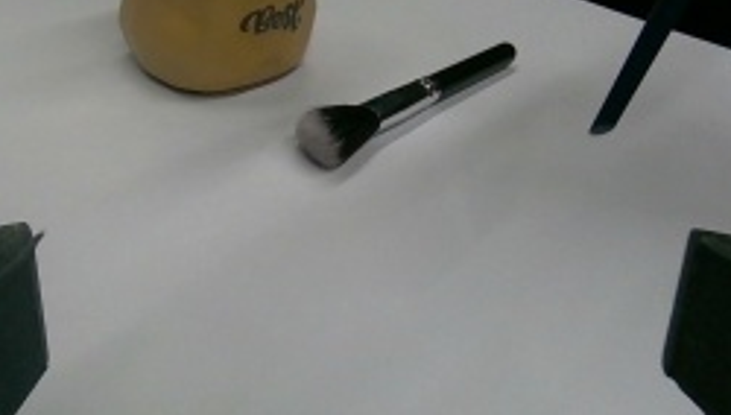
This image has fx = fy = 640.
Input: What's the distance to the handle at [451, 71] from the camera position?
A) 29.5cm
B) 85.5cm
C) 50.2cm
D) 17.3cm
Output: A
Input: Depth to the spot at [706, 211], please.
A) 11.8cm
B) 27.0cm
C) 17.9cm
Output: B
Input: Distance of the spot at [618, 168] from the lens?
A) 28.4cm
B) 7.4cm
C) 18.1cm
D) 11.5cm
Output: A
Input: Of the two, the spot at [682, 226] and the spot at [568, 54], which one is farther back?
A) the spot at [682, 226]
B) the spot at [568, 54]
Output: B
Input: How long would a straight line from the spot at [568, 54] to the spot at [618, 168] be?
A) 22.5cm
B) 5.5cm
C) 11.1cm
Output: C
Input: I need the actual distance from the handle at [451, 71] to the spot at [1, 36], not the on-screen one.
A) 20.4cm
B) 49.6cm
C) 31.8cm
D) 77.3cm
Output: A
Input: Depth reading at the spot at [460, 159]?
A) 46.6cm
B) 26.4cm
Output: B
Input: Estimate the distance from the camera to the spot at [1, 36].
A) 17.3cm
B) 26.9cm
Output: B
